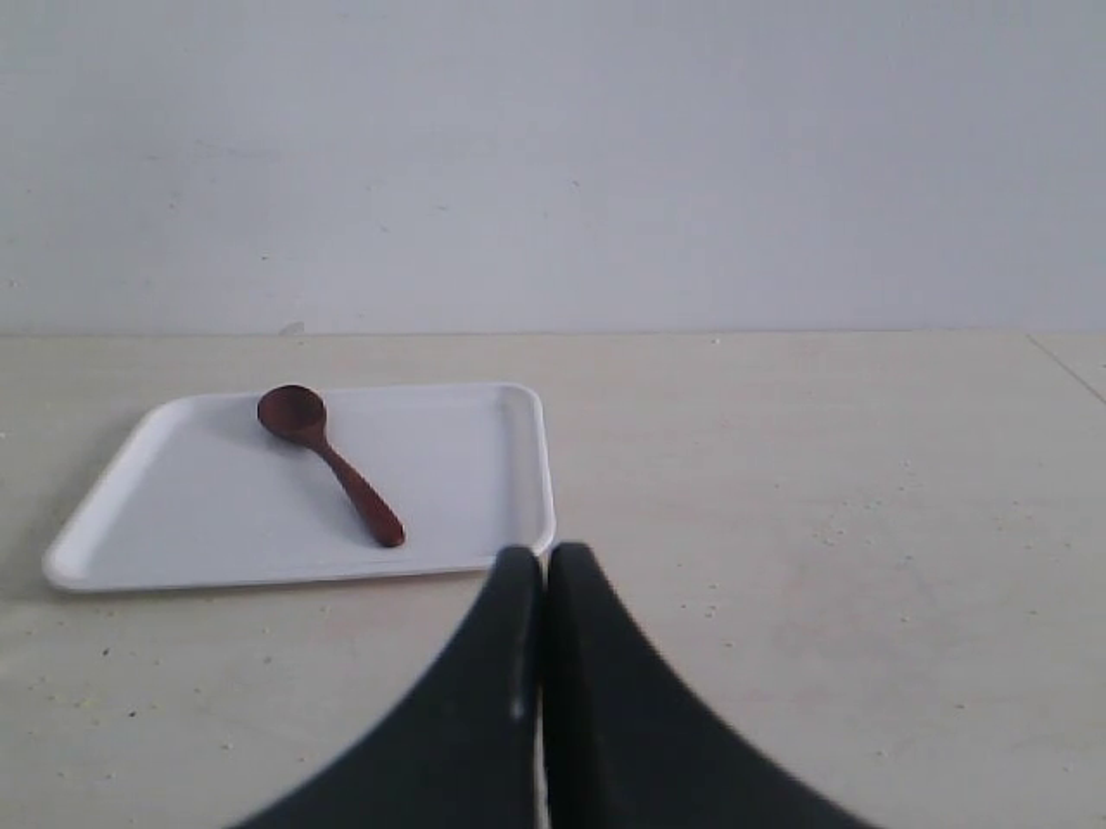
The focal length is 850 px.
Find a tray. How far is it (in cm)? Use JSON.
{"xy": [204, 501], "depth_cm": 49.3}
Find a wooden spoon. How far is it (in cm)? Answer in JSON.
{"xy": [289, 410], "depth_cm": 56.7}
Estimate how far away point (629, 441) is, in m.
0.549
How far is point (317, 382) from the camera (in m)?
0.626
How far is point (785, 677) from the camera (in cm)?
37.4
